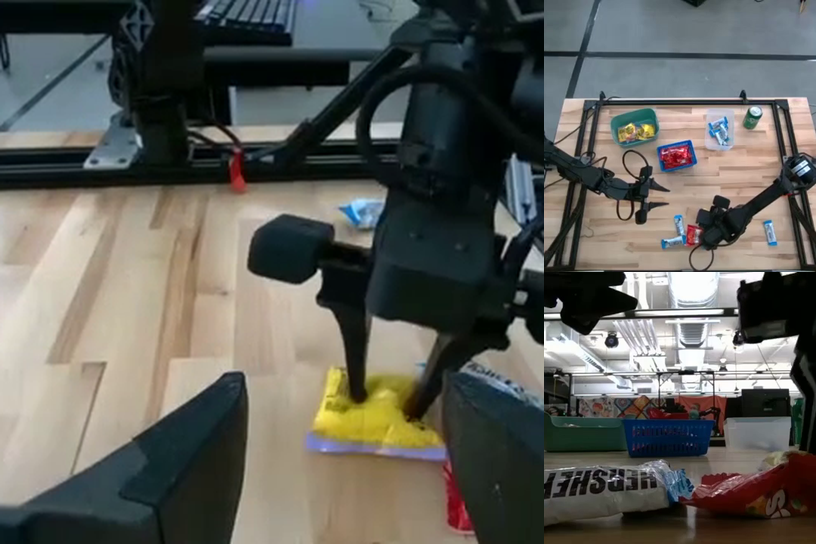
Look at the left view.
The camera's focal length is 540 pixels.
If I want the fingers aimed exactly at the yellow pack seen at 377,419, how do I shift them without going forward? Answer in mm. Right: 34 mm / down: 114 mm.
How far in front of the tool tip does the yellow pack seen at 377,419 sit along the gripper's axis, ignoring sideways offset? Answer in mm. 170 mm.
